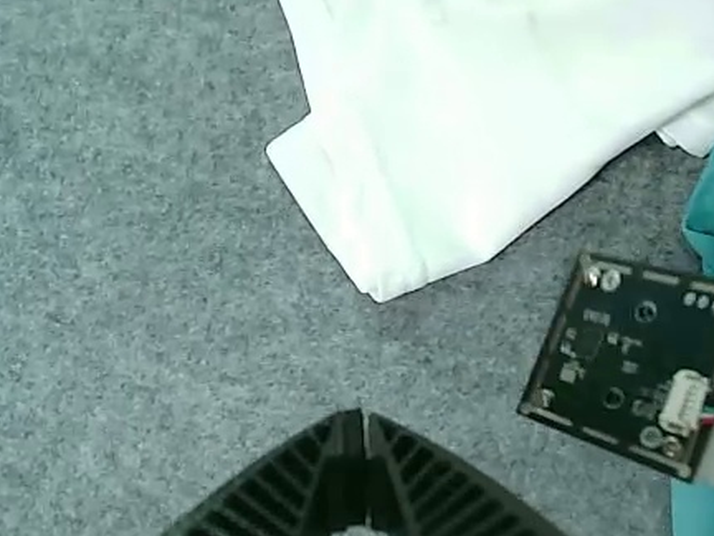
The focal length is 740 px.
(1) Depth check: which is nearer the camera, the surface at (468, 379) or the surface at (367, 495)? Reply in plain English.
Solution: The surface at (367, 495), by the look of it.
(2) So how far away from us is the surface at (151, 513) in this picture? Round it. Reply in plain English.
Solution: Close to 31cm.
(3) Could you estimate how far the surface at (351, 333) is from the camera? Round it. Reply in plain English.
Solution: About 30cm.
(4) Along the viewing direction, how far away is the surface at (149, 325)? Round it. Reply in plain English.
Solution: It's roughly 33cm from the lens.
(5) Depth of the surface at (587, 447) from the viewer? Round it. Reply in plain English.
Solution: Around 26cm.
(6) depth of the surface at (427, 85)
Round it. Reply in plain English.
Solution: 29cm, roughly.
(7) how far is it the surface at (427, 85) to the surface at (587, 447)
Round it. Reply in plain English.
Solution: Somewhere around 15cm.
